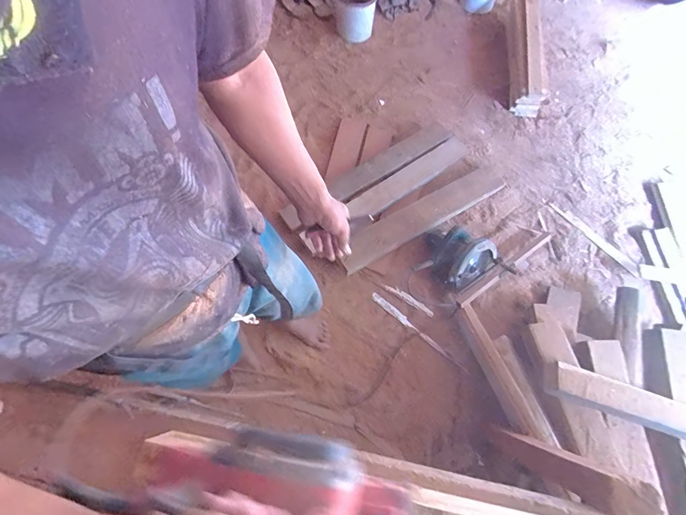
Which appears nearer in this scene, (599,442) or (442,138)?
(599,442)

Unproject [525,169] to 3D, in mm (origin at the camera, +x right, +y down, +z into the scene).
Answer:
(710, -341, 1431)

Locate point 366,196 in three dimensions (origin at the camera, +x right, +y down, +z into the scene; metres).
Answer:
(0.086, -0.225, 1.364)

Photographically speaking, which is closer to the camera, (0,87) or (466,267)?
(0,87)

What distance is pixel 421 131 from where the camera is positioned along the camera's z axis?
1442mm

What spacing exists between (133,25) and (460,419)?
1199mm

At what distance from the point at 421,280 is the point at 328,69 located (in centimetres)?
98.6

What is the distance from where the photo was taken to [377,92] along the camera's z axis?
155.8cm

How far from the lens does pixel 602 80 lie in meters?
1.41

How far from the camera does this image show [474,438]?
107.2 cm

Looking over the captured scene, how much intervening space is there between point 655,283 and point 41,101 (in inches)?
59.18

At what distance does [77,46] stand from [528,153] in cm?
158.2

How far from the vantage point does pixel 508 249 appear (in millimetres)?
1315

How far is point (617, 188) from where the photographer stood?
1.31 m

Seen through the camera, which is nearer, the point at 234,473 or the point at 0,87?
the point at 0,87

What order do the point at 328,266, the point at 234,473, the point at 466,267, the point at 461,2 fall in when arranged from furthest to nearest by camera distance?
the point at 461,2 > the point at 328,266 > the point at 466,267 > the point at 234,473

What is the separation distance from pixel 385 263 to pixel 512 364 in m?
0.51

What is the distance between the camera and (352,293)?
1324 mm

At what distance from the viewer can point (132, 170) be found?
0.732ft

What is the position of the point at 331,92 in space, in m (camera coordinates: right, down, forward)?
(-0.049, -0.688, 1.540)

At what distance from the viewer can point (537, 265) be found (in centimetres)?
130.2

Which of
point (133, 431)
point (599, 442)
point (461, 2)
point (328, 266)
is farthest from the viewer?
point (461, 2)

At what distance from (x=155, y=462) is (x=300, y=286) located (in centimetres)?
43.3
